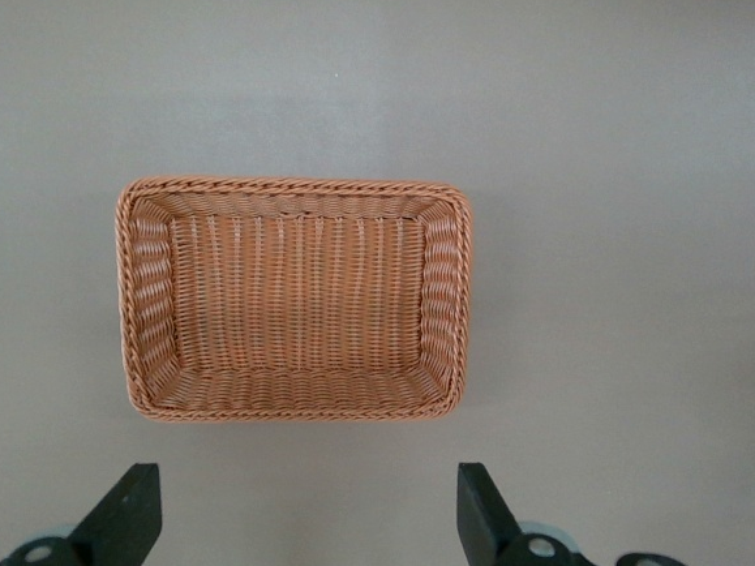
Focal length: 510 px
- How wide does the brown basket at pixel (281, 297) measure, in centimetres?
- 24.0 centimetres.
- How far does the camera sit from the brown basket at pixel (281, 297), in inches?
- 21.8 inches.
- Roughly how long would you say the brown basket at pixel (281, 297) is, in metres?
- 0.343 metres.
